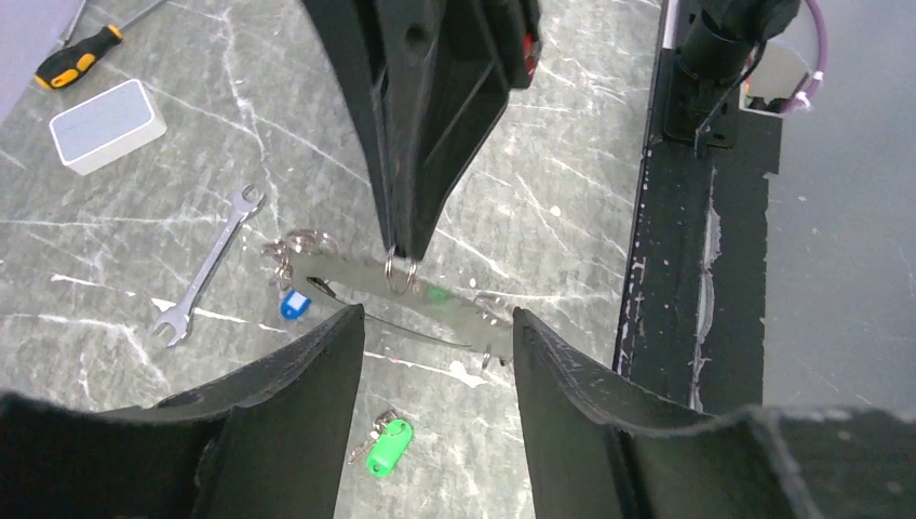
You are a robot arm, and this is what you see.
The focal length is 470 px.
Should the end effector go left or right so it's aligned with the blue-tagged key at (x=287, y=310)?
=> left
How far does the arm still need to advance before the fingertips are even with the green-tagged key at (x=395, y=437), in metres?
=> 0.050m
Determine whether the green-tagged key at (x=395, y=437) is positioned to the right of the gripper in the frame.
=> no
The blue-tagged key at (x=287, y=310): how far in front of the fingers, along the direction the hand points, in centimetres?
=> 15.4cm
